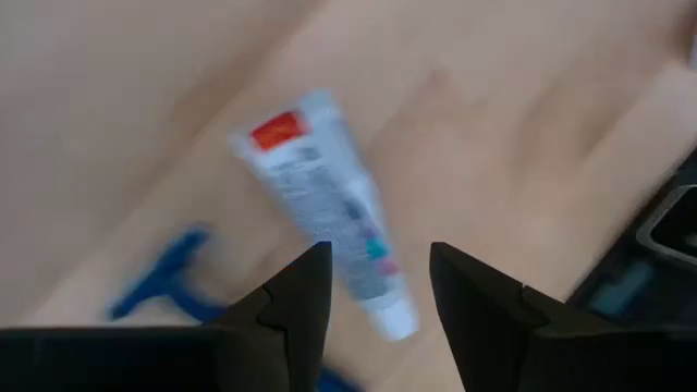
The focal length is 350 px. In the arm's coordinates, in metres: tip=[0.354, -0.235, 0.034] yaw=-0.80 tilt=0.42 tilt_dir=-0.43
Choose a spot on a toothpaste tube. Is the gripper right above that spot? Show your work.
Toothpaste tube: at (334, 175)
Going straight down, the gripper lands at: (354, 239)
Error right in the picture ≈ -0.007 m
Error up in the picture ≈ 0.024 m
Picture right, in the arm's axes = (cos(yaw), sin(yaw)) = (cos(-0.80), sin(-0.80)) = (0.697, -0.717)
Picture up, in the arm's axes = (-sin(yaw), cos(yaw)) = (0.717, 0.697)
Move = error right · picture right + error up · picture up = -0.007 · (0.697, -0.717) + 0.024 · (0.717, 0.697) = (0.012, 0.022) m
New position = tip + move = (0.354, -0.235) + (0.012, 0.022) = (0.366, -0.213) m
Distance to move = √(0.012² + 0.022²) = 0.025 m
Lined up (within 0.02 m)? 0.025 ≥ 0.02, so no
